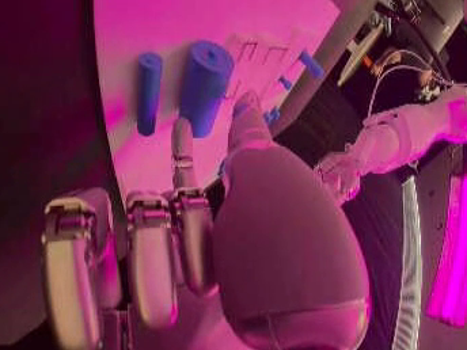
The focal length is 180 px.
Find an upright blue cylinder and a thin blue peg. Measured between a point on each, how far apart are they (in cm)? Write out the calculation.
Upright blue cylinder: pixel (204, 86), depth ~ 12.0 cm
Thin blue peg: pixel (150, 92), depth ~ 10.3 cm
Offset in the image plane ~ 3.3 cm
Depth offset = 12.0 - 10.3 = 1.7 cm
Total distance = sqrt(offset in the image plane**2 + depth offset**2) = sqrt(3.3**2 + 1.7**2) = 3.7 cm
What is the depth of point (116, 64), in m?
0.088
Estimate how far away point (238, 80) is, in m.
0.174
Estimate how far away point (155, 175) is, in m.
0.212
